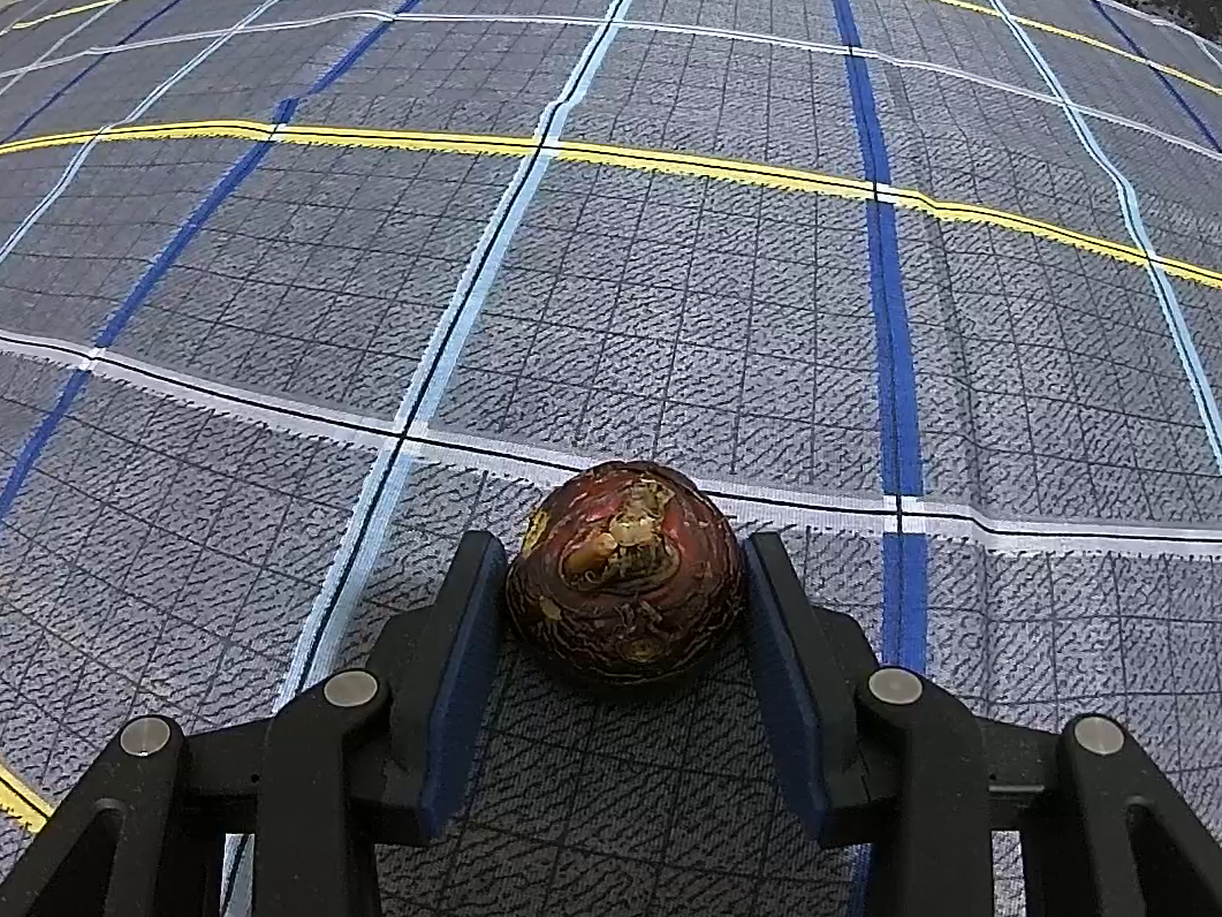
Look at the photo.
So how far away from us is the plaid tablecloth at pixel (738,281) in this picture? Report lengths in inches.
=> 6.8 in.
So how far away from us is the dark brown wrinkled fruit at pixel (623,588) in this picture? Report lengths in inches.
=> 3.9 in.
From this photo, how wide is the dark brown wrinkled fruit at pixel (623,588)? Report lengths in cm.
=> 3.6 cm.
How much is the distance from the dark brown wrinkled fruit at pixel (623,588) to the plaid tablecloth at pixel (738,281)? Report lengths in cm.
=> 9.6 cm.
